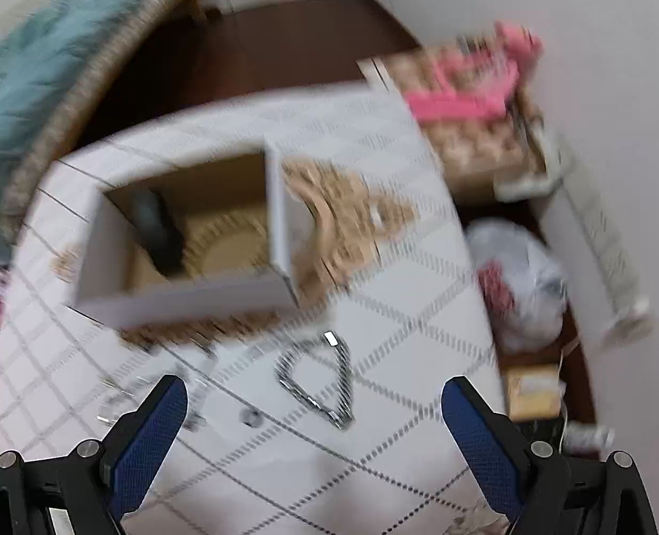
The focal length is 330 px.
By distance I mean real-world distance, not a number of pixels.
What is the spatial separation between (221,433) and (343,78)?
1293 mm

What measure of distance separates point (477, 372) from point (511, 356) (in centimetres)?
51.9

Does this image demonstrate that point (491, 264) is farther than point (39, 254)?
Yes

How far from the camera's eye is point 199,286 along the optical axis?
0.657ft

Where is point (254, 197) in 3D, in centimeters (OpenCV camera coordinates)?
(-7.0, -6.7, 30.2)

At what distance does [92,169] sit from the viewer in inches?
14.72

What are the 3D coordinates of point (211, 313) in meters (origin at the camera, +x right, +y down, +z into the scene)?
(-0.093, 0.036, 0.246)

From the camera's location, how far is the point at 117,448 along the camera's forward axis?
0.199ft

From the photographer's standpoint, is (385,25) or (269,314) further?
(385,25)

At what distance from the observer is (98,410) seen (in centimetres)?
22.7

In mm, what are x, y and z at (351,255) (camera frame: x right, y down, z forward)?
(19, -11, 283)

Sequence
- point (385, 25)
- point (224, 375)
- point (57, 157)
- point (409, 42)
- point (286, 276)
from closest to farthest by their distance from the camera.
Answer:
point (286, 276) → point (224, 375) → point (57, 157) → point (409, 42) → point (385, 25)

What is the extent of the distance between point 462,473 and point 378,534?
0.253 ft

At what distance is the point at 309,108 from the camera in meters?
0.379

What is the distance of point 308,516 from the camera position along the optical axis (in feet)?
0.622

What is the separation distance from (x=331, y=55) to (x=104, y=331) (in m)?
1.441

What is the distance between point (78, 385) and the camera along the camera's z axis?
237mm

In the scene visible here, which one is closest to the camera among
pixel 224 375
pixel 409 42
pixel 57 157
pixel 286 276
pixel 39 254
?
pixel 286 276

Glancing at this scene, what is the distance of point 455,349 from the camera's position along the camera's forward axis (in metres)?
0.241

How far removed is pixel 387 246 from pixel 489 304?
0.389 meters

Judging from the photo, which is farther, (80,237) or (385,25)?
(385,25)

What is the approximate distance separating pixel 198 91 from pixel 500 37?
3.861 ft

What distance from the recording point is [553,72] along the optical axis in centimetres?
49.3
